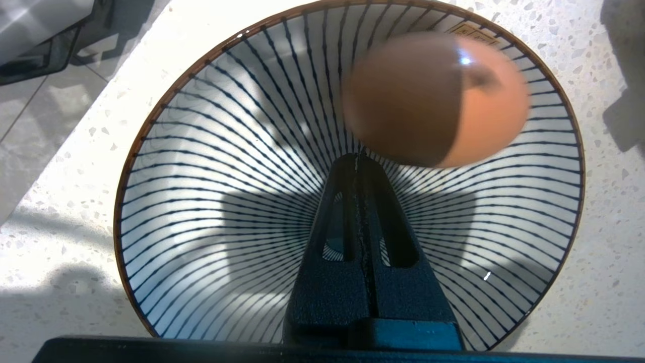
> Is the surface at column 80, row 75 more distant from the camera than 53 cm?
Yes.
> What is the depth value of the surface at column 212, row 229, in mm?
139
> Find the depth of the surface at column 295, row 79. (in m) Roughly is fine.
0.12
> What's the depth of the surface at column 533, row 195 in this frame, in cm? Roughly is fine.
14
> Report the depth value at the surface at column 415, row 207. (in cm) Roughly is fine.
15
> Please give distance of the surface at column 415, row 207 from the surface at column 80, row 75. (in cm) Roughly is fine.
94
